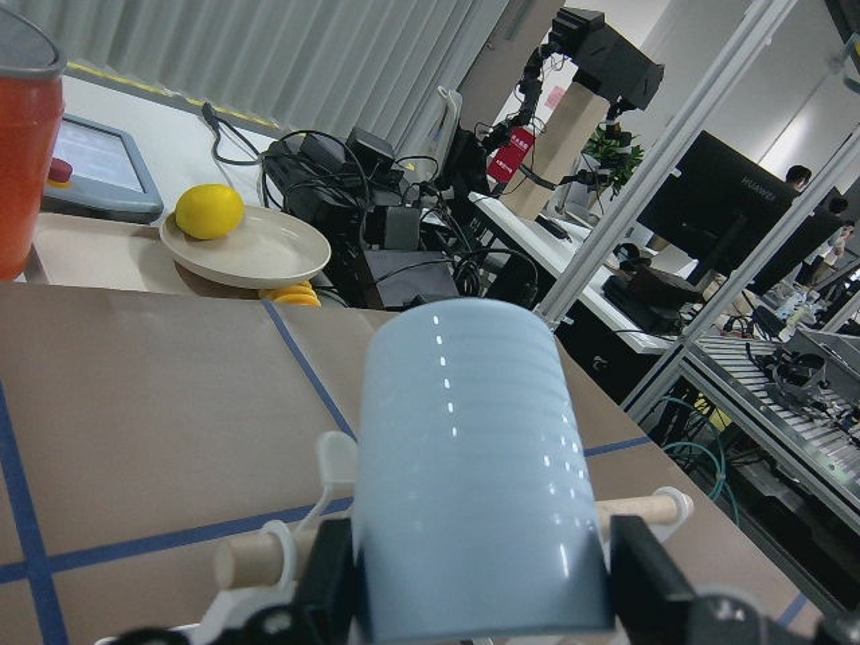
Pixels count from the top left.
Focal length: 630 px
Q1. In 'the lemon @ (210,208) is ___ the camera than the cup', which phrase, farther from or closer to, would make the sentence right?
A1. Farther from.

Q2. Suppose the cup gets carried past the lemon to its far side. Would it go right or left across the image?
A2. Left.

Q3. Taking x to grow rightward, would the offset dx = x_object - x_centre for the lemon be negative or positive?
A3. Negative.

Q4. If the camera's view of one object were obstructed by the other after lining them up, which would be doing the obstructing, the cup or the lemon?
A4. The cup.

